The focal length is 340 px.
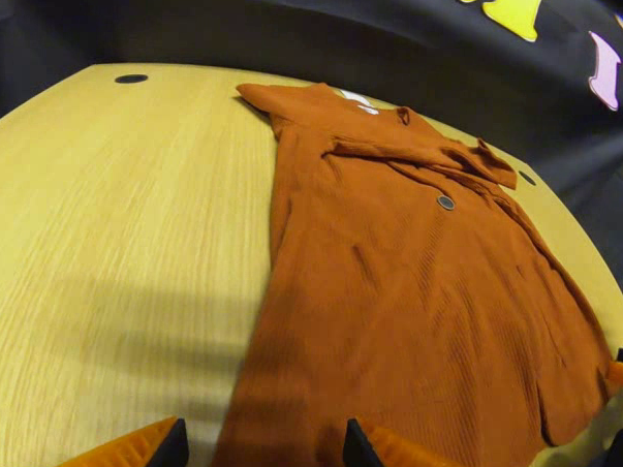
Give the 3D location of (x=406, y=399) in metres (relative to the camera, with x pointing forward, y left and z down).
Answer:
(0.166, -0.060, 0.107)

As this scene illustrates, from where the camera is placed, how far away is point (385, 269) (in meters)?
0.25

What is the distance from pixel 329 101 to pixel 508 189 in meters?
0.36

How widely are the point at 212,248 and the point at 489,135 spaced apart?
78.3cm

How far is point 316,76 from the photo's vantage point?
61.5 cm

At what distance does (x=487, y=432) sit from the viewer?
6.27 inches

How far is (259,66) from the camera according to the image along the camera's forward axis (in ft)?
1.91

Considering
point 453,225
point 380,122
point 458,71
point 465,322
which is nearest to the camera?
point 465,322

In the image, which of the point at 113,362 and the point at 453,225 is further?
the point at 453,225

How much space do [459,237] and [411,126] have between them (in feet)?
0.99

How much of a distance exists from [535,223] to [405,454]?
53.6 centimetres

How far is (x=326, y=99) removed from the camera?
0.48 meters

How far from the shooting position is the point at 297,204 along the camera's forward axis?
0.877ft

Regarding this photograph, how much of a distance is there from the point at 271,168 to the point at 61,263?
208mm

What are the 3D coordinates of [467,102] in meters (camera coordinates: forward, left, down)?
(0.634, -0.350, -0.349)

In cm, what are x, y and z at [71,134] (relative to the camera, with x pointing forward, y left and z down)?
(28.1, 25.3, -14.1)

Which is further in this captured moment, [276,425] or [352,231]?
[352,231]

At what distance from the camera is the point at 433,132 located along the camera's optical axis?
535mm

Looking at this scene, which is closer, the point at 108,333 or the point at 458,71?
the point at 108,333

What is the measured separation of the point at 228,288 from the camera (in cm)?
19.3

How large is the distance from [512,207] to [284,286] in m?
0.41

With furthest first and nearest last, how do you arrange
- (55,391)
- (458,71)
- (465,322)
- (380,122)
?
(458,71) > (380,122) > (465,322) > (55,391)

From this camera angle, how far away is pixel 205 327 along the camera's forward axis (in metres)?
0.17
